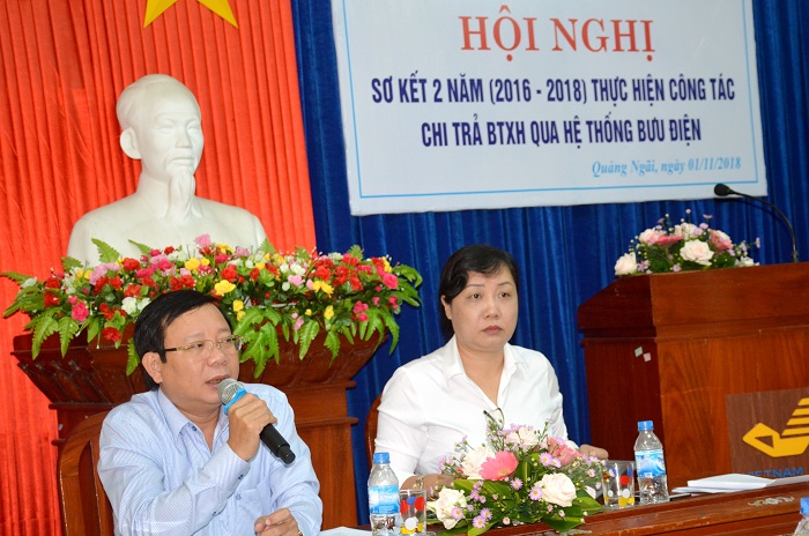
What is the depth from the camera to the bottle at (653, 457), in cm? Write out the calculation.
Edges: (645, 420), (655, 503)
Real size parallel to the image plane ≈ 16.8 cm
Size in the image = sqrt((655 - 645)^2 + (503 - 420)^2) = 84 px
Focal length ≈ 1410 px
Depth = focal length * real size / size in the image = 1410 * 16.8 / 84 = 282.0 cm
